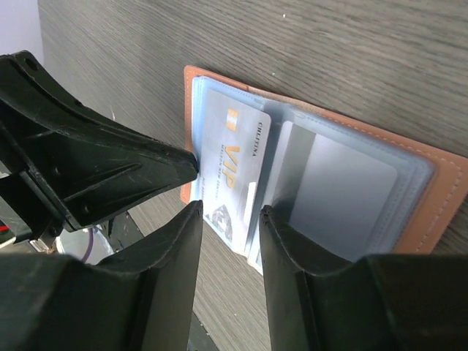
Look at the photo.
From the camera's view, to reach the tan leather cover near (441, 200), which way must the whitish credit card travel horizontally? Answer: Right
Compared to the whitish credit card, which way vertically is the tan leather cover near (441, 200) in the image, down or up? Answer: Down
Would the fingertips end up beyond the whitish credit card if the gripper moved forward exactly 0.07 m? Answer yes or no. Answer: Yes
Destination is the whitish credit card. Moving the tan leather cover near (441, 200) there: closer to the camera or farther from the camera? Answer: Farther
